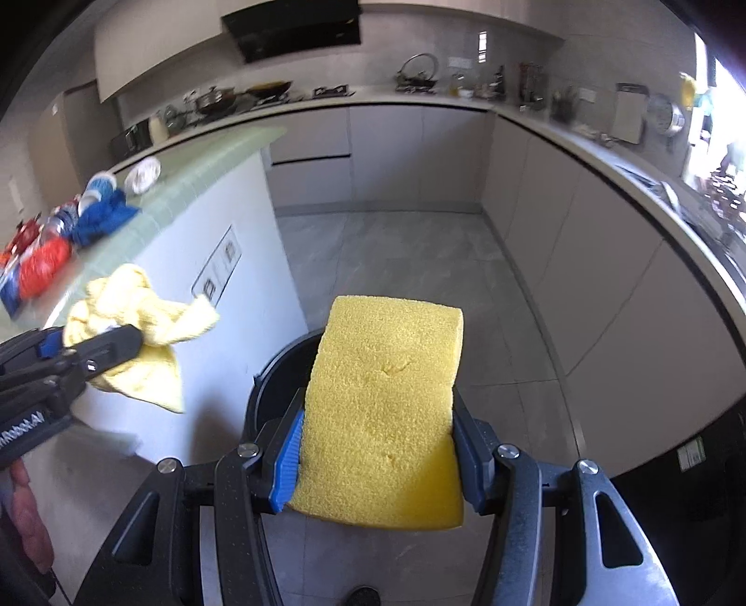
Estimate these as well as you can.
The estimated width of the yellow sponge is 54 mm.
